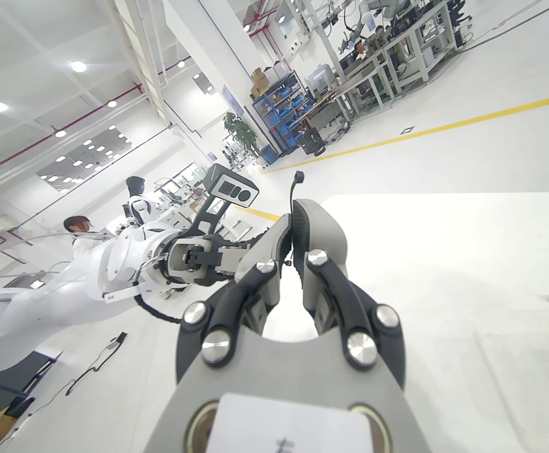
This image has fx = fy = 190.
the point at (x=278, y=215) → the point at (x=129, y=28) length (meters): 5.45
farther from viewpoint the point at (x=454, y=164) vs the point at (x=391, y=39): point at (x=391, y=39)
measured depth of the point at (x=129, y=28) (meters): 4.14
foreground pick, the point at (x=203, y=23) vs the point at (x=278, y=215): point at (x=278, y=215)
